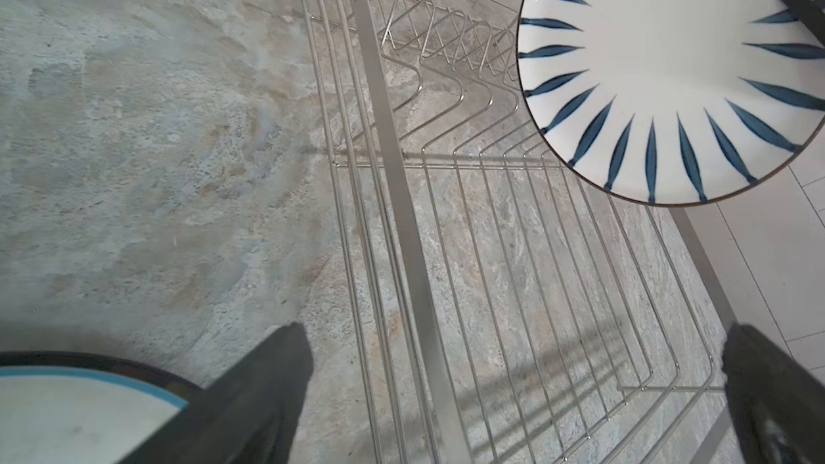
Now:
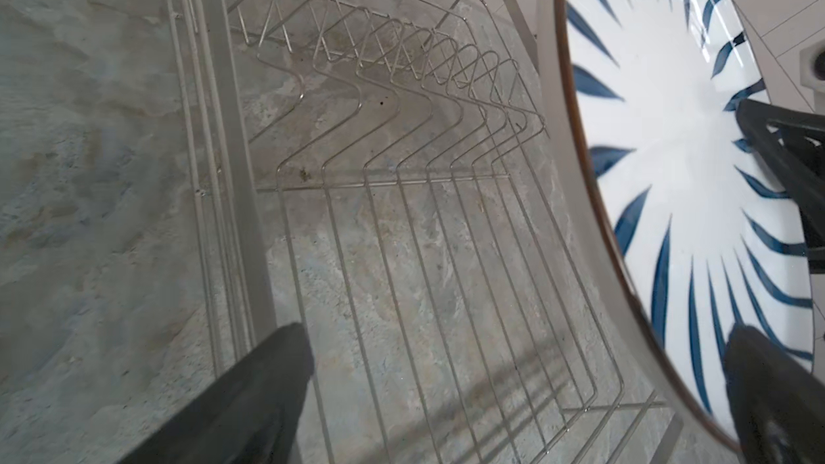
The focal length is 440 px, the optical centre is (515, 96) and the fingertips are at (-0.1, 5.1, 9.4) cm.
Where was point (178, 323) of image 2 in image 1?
[317, 268]
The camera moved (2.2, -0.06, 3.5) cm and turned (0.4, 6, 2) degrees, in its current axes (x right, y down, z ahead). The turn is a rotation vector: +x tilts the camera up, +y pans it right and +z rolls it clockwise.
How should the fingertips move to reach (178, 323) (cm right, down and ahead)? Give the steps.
Match in image 1: (317, 268)
Lens distortion: small
With the camera's turn undone = (317, 268) rotated by (-0.4, -6, -2) degrees = (265, 289)
Parallax in x = 265 − 178 = 87 px
Pixels from centre = 265 − 515 = -250 px
Depth = (focal length × move right − pixels from centre × move ahead) / parallax = (440 × 2.2 − (-250) × 3.5) / 87 = (968 − (-875)) / 87 = 1843 / 87 = 21.2 cm
Right of the camera ≈ -16.2 cm
Down from the camera ≈ 10.1 cm
Offset = (right, down, depth) − fingertips = (-16.2, 10.1, 21.2) − (-0.1, 5.1, 9.4) = (-16.1, 5.0, 11.8) cm
Between the fingers? no
